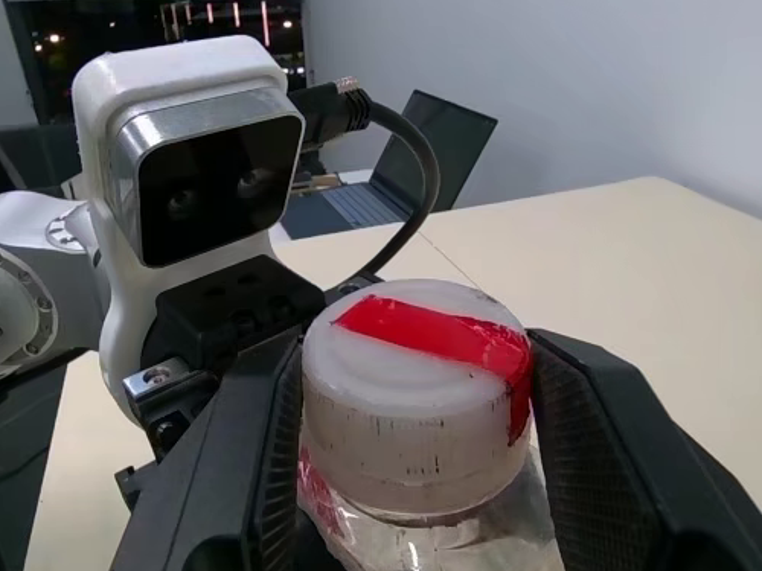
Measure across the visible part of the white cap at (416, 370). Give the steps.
Real size ≈ 3.9 cm
Edge pixels: (416, 280), (416, 513)
Size in pixels = 513 − 280 = 233 px
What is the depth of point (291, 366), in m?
0.088
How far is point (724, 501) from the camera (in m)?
0.061
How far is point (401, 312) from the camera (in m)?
0.098
